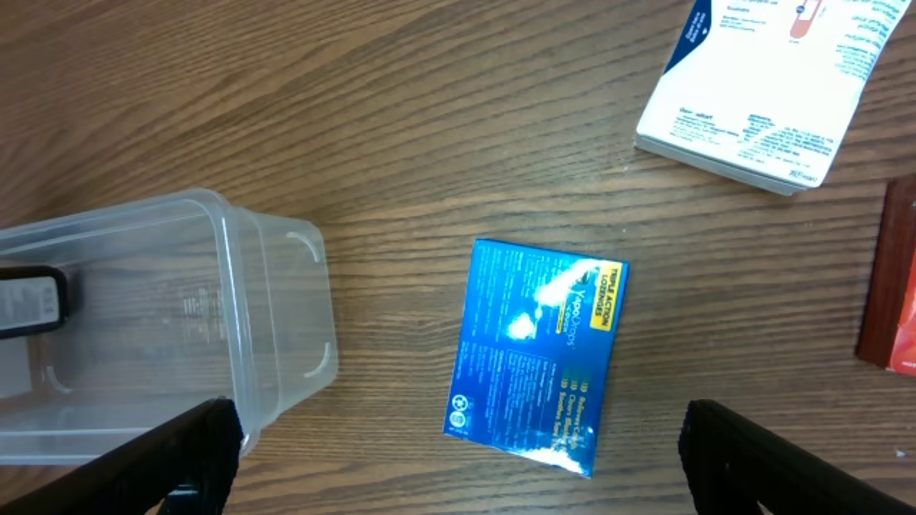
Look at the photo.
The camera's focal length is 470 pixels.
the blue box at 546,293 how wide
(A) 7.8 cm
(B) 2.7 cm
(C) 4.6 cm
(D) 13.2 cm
A
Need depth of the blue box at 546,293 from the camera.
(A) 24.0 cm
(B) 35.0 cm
A
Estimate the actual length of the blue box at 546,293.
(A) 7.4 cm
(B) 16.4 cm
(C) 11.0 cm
C
